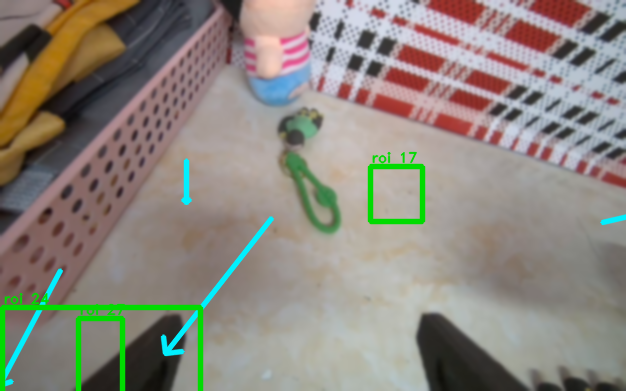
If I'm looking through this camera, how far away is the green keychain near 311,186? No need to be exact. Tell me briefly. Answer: About 11 inches.
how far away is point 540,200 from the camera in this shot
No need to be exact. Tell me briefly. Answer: Somewhere near 16 inches.
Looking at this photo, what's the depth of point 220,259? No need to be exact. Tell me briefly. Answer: Depth: 8 inches.
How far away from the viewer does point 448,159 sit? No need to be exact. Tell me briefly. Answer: About 15 inches.
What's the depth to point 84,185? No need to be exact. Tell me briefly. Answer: Roughly 6 inches.
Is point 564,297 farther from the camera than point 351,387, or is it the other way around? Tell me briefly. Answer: Point 564,297, it's more distant.
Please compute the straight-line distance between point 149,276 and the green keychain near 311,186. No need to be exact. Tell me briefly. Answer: roughly 6 inches
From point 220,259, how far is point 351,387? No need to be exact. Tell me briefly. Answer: 5 inches or so.
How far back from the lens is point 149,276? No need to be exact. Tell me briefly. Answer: I'd say 7 inches.
